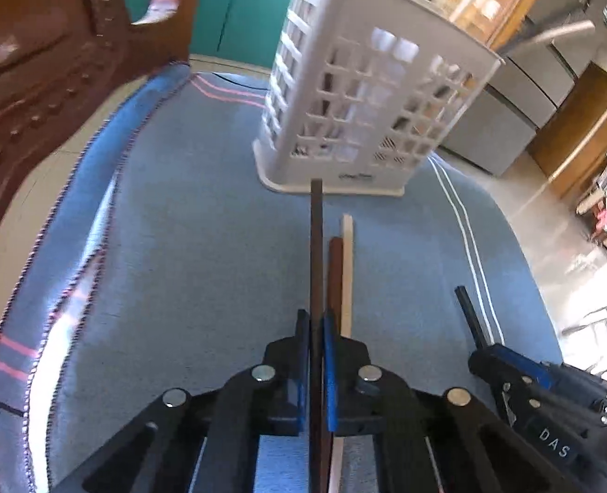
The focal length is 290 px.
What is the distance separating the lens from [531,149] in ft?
10.441

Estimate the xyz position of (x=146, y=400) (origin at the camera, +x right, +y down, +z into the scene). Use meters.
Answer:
(-0.071, 0.069, 0.100)

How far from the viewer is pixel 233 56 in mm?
1200

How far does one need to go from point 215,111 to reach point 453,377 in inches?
11.06

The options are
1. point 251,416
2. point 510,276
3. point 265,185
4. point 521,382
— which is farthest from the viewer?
point 510,276

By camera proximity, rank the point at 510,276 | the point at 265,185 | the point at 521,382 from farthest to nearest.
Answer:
the point at 510,276, the point at 265,185, the point at 521,382

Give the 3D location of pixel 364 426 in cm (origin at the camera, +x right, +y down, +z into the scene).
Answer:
(1.5, 4.7, 6.2)

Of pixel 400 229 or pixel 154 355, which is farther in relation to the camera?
pixel 400 229

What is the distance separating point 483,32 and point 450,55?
907 mm

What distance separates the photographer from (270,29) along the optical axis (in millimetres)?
1090

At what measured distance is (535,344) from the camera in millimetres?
184

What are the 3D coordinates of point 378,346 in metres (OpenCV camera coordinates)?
(0.044, 0.059, 0.157)

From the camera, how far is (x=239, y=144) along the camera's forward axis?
0.720 ft

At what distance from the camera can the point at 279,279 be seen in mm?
165

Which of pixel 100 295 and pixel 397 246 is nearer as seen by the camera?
pixel 100 295

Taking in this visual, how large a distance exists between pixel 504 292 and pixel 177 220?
0.275 metres

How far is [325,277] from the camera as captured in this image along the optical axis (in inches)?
6.91

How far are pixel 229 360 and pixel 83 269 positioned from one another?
0.298 ft

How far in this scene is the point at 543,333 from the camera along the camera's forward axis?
191 mm

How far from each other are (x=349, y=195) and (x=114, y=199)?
6.86 inches

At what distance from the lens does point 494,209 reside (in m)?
0.290

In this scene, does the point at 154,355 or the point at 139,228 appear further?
the point at 139,228

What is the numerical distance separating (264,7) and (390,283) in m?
1.417
